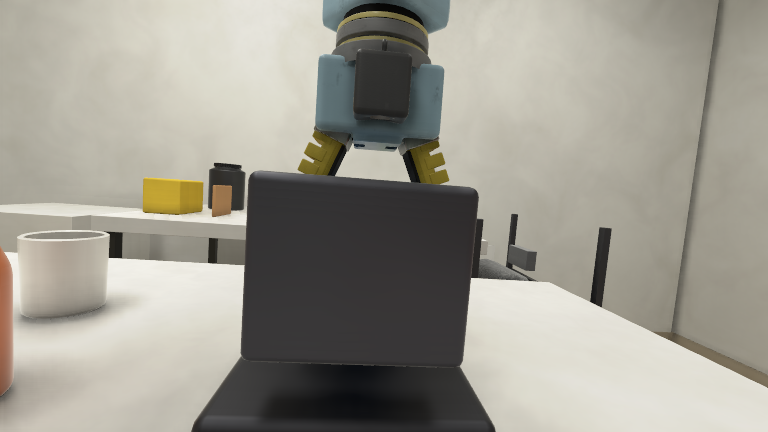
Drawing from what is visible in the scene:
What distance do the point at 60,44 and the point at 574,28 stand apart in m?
3.046

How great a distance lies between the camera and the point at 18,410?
0.622 ft

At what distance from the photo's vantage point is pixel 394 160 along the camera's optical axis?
6.683 ft

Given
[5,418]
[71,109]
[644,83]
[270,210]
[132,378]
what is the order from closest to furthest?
1. [270,210]
2. [5,418]
3. [132,378]
4. [71,109]
5. [644,83]

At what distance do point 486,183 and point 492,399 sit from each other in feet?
6.489

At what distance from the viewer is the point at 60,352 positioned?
0.252 m

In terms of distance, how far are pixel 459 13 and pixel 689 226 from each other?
82.67 inches

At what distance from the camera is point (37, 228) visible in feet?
4.269

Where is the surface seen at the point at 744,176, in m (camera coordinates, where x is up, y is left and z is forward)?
(0.234, -2.132, 1.927)

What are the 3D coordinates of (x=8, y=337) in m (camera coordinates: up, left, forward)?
(-0.074, 0.230, 0.199)

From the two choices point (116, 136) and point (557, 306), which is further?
point (116, 136)

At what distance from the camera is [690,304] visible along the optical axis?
85.93 inches

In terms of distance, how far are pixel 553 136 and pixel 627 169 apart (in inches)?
22.12

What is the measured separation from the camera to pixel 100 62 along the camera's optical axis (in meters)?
1.863

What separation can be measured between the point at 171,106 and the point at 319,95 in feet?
7.116

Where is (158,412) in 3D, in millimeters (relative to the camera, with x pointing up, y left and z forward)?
(-118, 136, 196)

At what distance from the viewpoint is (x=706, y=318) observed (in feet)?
6.820

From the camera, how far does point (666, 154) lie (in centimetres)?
217.4

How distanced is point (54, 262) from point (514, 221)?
1732 mm

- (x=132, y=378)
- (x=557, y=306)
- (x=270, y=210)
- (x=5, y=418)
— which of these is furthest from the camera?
(x=557, y=306)

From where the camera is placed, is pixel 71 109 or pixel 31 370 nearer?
pixel 31 370

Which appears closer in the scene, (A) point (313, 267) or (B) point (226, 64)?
(A) point (313, 267)

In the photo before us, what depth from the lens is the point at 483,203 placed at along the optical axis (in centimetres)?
210.3
